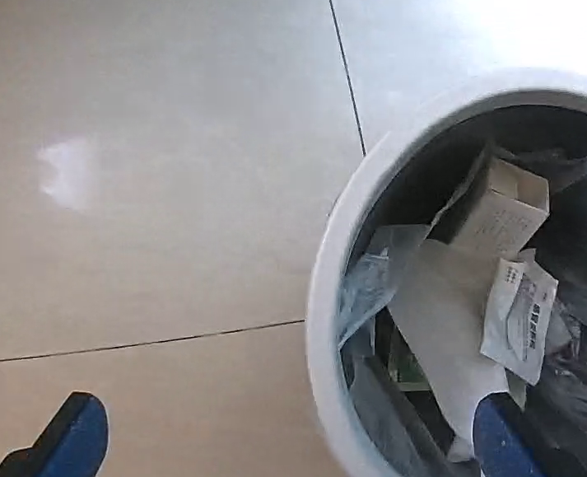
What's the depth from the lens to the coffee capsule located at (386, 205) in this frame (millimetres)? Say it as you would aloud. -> not found
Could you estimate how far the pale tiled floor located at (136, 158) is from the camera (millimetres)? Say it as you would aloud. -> four hundred seventy-three millimetres
